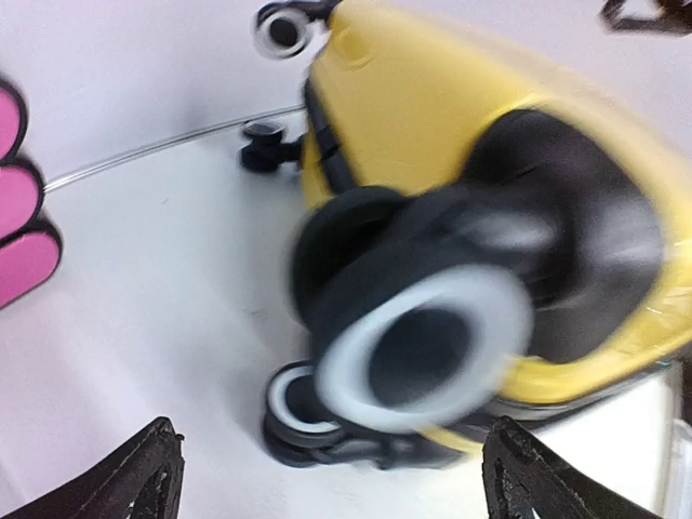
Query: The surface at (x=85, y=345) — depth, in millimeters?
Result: approx. 228 millimeters
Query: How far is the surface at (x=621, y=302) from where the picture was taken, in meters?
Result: approx. 0.098 meters
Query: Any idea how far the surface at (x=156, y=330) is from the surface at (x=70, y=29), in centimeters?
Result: approx. 34.5 centimeters
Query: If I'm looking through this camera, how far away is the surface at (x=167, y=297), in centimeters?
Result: approx. 27.8 centimeters
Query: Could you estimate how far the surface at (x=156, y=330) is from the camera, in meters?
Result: approx. 0.256 meters
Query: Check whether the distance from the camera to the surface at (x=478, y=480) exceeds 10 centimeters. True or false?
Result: true
